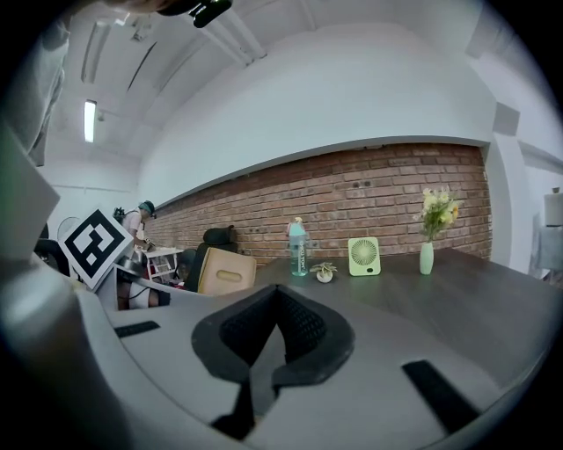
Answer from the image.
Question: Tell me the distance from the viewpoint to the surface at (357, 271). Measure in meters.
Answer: The distance between the lens and the surface at (357, 271) is 0.499 meters.

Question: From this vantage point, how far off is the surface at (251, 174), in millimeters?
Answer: The surface at (251, 174) is at a depth of 1045 millimeters.

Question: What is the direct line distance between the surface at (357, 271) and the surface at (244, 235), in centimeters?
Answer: The actual distance between the surface at (357, 271) and the surface at (244, 235) is close to 86.4 centimeters.

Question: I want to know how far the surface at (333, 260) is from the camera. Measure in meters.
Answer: Measured from the camera, the surface at (333, 260) is 0.738 meters away.

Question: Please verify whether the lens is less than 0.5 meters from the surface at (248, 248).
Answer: No

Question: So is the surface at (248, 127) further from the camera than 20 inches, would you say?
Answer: Yes

